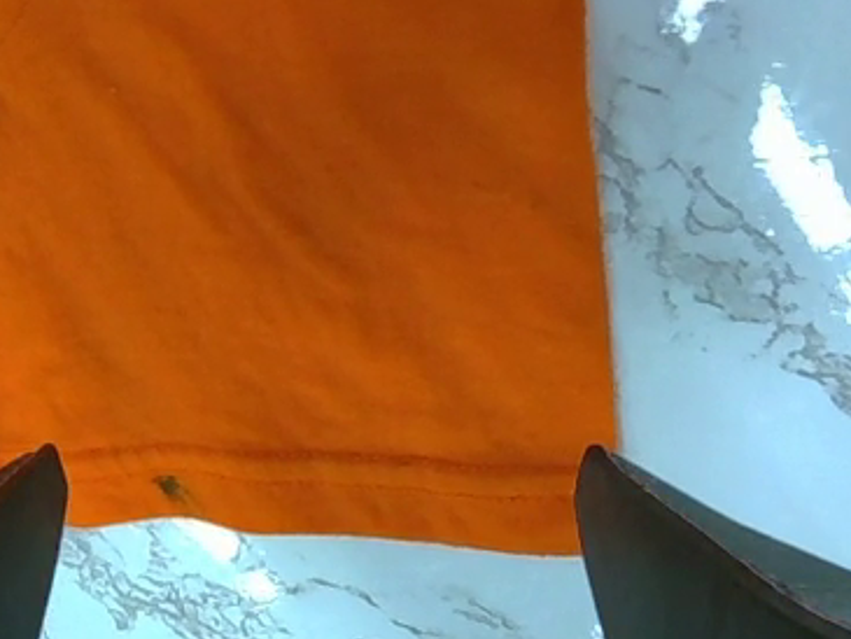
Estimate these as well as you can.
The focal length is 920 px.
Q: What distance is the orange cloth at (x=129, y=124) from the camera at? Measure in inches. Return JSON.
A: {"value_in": 7.2}
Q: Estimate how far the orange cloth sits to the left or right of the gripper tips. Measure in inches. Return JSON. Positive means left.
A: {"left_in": 1.5}
